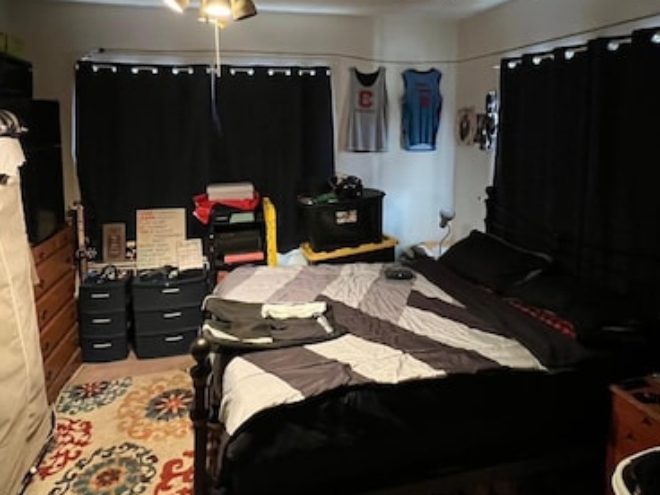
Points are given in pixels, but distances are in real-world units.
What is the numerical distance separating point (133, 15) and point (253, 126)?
122 cm

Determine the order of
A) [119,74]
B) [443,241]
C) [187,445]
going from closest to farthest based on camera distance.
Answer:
[187,445]
[119,74]
[443,241]

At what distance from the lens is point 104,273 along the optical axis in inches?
138

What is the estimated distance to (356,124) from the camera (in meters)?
3.88

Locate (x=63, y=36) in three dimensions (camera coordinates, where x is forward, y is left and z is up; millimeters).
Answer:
(3224, 1965, 1559)

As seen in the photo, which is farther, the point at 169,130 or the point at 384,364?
the point at 169,130

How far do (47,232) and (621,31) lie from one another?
11.6ft

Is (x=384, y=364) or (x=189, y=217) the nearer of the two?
(x=384, y=364)

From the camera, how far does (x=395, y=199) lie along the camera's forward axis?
13.7ft

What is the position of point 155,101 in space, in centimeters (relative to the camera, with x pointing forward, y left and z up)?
(344, 135, 114)

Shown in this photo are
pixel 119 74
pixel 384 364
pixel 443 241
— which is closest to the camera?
pixel 384 364

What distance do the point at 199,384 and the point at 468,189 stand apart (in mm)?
2881

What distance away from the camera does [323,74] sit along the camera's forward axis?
3686 millimetres

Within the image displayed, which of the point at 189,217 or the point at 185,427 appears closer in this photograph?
the point at 185,427

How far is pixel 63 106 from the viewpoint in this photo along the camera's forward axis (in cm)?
336

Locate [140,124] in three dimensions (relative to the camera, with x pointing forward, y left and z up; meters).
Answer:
(3.46, 1.45, 0.96)

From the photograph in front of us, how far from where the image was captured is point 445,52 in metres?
3.91

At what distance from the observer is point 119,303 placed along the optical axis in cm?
337

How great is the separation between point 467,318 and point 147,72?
282 centimetres

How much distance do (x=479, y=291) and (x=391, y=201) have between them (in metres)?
1.65

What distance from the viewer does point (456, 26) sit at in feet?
12.6

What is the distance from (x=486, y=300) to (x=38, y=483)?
2.33 m

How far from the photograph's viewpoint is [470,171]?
387 cm
